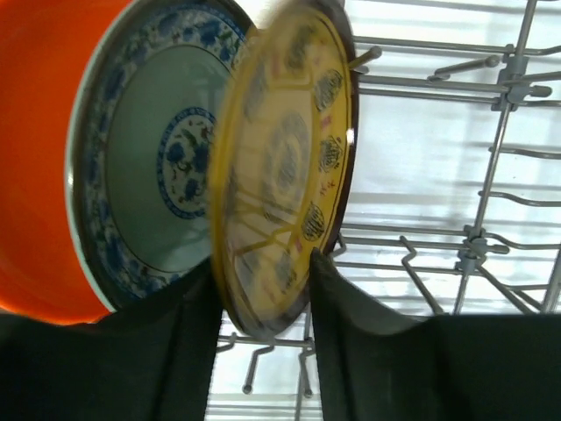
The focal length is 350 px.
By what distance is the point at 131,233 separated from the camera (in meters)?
0.134

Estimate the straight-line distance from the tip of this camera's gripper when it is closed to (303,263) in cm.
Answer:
4.8

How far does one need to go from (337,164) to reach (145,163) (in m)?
0.117

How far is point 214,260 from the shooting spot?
0.111 metres

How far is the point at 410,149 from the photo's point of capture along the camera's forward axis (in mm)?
248

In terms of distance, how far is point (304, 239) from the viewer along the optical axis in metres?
0.194

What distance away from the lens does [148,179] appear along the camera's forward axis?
0.459 ft

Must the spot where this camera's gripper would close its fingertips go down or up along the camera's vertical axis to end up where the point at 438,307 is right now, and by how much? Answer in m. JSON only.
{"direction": "down", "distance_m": 0.057}

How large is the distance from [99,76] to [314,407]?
303mm

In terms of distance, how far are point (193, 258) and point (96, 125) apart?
3.35 inches

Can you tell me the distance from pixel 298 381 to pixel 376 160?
0.196 meters

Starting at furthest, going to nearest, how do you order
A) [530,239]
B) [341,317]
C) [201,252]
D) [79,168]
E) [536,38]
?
[530,239], [536,38], [201,252], [79,168], [341,317]

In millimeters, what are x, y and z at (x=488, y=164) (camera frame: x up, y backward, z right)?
(37, -255, 155)

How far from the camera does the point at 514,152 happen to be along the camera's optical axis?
0.824 ft

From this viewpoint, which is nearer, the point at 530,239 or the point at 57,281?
the point at 57,281

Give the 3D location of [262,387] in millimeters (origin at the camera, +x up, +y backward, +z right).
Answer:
(-150, -296, -16)

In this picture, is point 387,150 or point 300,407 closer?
point 387,150

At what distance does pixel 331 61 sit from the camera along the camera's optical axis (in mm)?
173

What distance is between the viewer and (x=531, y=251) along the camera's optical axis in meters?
0.276

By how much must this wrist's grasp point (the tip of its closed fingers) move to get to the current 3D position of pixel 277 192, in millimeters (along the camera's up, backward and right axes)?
(27, -14, 5)

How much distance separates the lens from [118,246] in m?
0.128

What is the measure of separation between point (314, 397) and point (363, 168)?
0.203 metres

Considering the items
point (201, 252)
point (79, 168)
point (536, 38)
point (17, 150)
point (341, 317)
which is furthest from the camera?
point (536, 38)

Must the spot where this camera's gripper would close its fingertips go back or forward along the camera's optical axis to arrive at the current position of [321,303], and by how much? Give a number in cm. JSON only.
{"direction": "back", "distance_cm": 5.1}

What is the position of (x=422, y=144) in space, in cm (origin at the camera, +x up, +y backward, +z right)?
(5.0, -24.8, 10.2)

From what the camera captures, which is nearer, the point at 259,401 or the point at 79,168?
the point at 79,168

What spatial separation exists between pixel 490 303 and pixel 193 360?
285 mm
